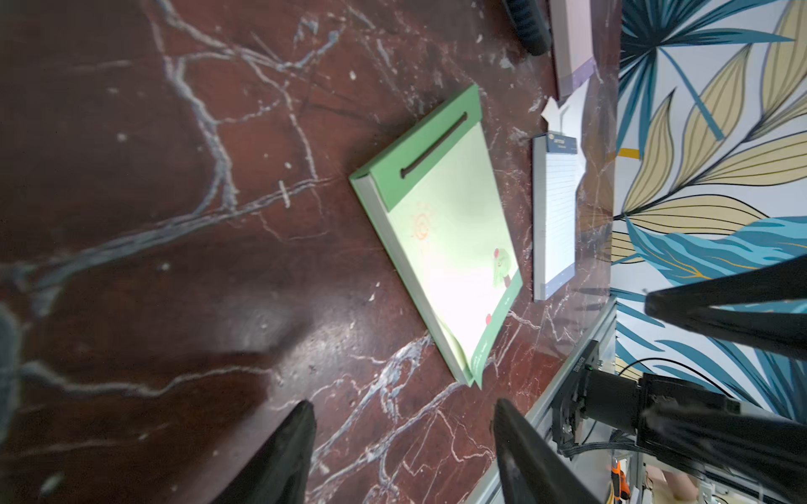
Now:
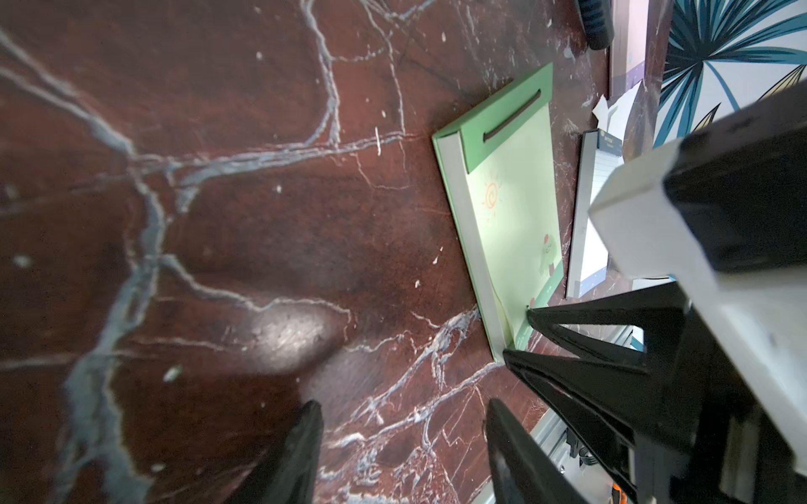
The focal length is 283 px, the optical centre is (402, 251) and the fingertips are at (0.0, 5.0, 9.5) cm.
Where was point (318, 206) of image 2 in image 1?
[219, 274]
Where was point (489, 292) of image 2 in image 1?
[434, 321]
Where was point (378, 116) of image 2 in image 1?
[282, 168]
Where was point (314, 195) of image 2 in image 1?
[211, 263]
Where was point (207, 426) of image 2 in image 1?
out of view
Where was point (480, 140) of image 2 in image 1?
[397, 177]
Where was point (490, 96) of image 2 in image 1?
[412, 126]
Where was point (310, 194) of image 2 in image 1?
[206, 263]
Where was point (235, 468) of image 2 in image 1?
out of view
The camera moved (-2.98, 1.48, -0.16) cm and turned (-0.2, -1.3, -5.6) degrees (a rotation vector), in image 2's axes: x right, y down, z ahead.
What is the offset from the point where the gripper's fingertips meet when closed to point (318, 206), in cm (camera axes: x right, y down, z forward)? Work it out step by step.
Match in image 1: (219, 274)
Lens distortion: small
Without the rotation = (219, 274) rotated by (0.2, 1.3, 5.6) degrees = (227, 255)
Shift in x = 227 − 318 = -91 px
Pixels from centre = 227 − 402 = -175 px
Depth = (focal length × move right − pixels from centre × move ahead) ÷ shift = (283 × (-2.98) − (-175) × (-0.16)) ÷ (-91) = (-843.34 − 28) ÷ (-91) = -871.34 ÷ (-91) = 9.6 cm
Right of the camera = (x − centre x) × depth ÷ focal length = (318 − 402) × 9.6 ÷ 283 = -2.8 cm
Down from the camera = (y − centre y) × depth ÷ focal length = (206 − 251) × 9.6 ÷ 283 = -1.5 cm
From the fingertips = (right, down, depth) − fingertips = (-2.8, -1.5, 9.6) − (0.0, 5.0, 9.5) = (-2.8, -6.5, 0.1) cm
Is that point where the fingertips would close? no
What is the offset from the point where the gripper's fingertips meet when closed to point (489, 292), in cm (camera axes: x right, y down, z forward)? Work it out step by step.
Match in image 1: (434, 321)
Lens distortion: small
Without the rotation = (434, 321) rotated by (0.2, 1.3, 5.6) degrees = (434, 323)
Shift in x = 434 − 489 = -55 px
Pixels from centre = 434 − 402 = 32 px
Depth = (focal length × move right − pixels from centre × move ahead) ÷ shift = (283 × (-2.98) − 32 × (-0.16)) ÷ (-55) = (-843.34 − (-5.12)) ÷ (-55) = -838.22 ÷ (-55) = 15.2 cm
Right of the camera = (x − centre x) × depth ÷ focal length = (489 − 402) × 15.2 ÷ 283 = 4.7 cm
Down from the camera = (y − centre y) × depth ÷ focal length = (292 − 251) × 15.2 ÷ 283 = 2.2 cm
From the fingertips = (right, down, depth) − fingertips = (4.7, 2.2, 15.2) − (0.0, 5.0, 9.5) = (4.7, -2.8, 5.7) cm
Is that point where the fingertips would close? no
